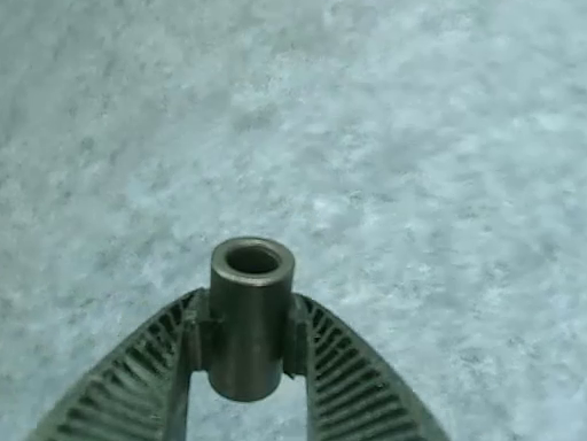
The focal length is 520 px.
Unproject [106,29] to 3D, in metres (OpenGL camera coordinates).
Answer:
(-0.076, 0.077, -0.206)

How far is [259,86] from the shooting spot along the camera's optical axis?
18.3cm

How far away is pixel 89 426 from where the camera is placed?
0.267ft

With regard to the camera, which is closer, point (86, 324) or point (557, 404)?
point (557, 404)

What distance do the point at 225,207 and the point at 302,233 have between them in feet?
0.10

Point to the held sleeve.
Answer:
(251, 278)

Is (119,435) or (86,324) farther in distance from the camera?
(86,324)

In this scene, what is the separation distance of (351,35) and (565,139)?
0.08 meters

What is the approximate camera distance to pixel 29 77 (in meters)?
0.21

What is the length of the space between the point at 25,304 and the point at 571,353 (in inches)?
7.02

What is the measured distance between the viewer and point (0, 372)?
0.18m

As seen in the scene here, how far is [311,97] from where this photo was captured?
178 millimetres

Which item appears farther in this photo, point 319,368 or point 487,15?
point 487,15

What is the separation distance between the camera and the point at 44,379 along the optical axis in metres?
0.18

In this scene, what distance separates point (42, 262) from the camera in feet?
0.62

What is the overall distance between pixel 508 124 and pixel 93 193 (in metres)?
0.14

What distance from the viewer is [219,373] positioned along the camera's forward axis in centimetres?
11.7

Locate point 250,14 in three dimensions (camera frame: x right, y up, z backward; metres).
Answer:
(-0.016, 0.077, -0.191)
